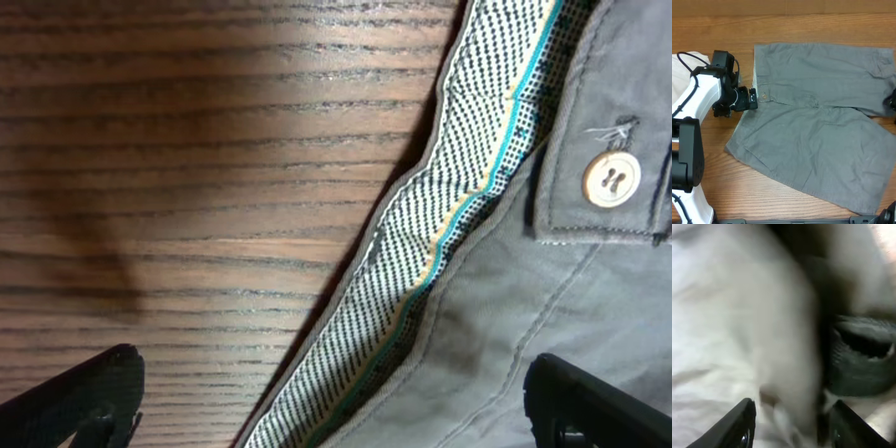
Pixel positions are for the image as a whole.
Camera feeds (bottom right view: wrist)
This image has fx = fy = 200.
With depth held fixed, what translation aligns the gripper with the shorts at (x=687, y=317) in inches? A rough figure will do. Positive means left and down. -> [+3, -1]
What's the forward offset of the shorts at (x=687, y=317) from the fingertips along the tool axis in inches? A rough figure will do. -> 3
